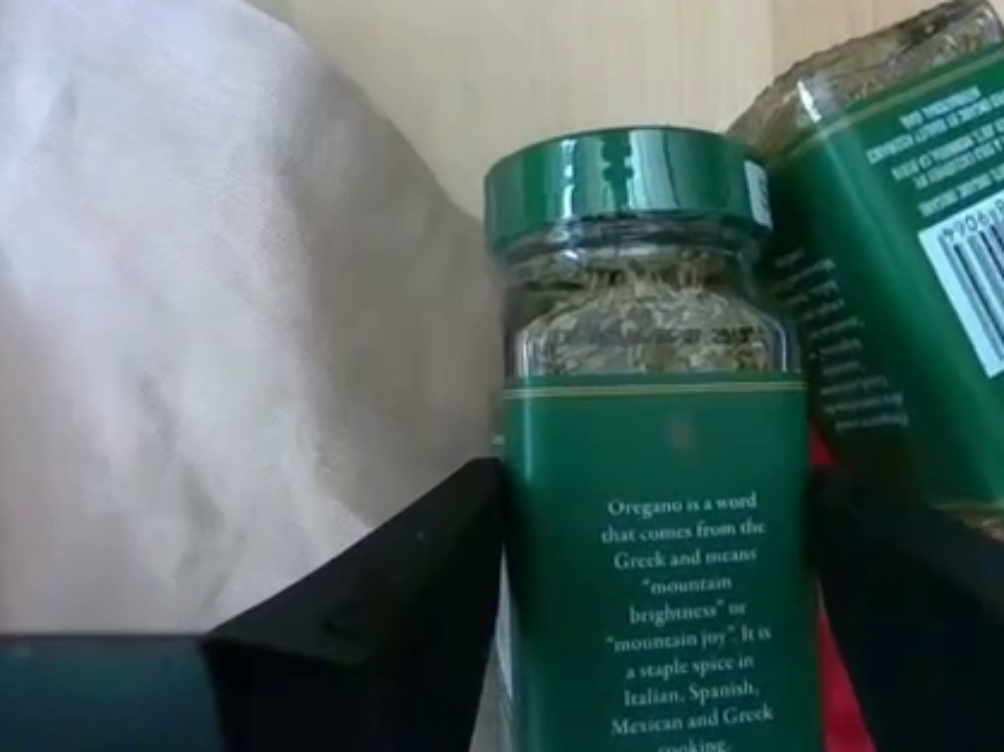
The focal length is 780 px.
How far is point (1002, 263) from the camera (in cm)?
11.1
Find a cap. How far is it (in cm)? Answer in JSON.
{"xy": [625, 169], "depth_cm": 9.9}
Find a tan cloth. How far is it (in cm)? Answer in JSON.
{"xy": [145, 347], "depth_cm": 12.3}
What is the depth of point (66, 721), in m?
0.04
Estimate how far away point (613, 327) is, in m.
0.10
